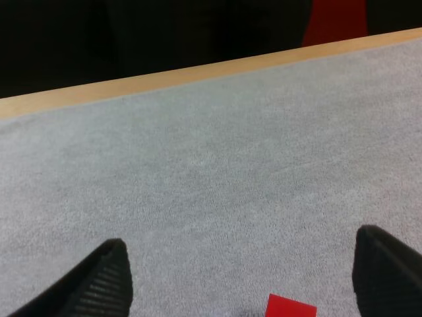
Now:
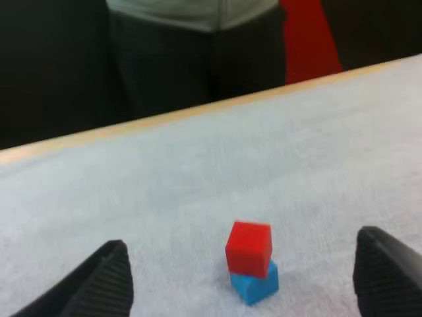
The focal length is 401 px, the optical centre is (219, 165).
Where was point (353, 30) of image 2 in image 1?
out of view
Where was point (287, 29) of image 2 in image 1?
out of view
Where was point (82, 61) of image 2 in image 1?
out of view
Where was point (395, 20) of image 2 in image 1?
out of view
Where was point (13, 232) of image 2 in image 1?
out of view
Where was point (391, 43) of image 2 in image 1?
out of view
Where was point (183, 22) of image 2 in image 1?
out of view
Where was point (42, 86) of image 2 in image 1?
out of view
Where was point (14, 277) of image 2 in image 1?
out of view
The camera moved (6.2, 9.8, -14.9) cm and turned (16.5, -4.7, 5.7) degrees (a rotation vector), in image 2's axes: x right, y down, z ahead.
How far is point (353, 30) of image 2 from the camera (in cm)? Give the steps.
Match in image 1: out of view, so can't triangulate
Depth ≈ 113.9 cm
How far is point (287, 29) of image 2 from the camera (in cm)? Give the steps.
Match in image 1: out of view, so can't triangulate
Depth ≈ 107.8 cm
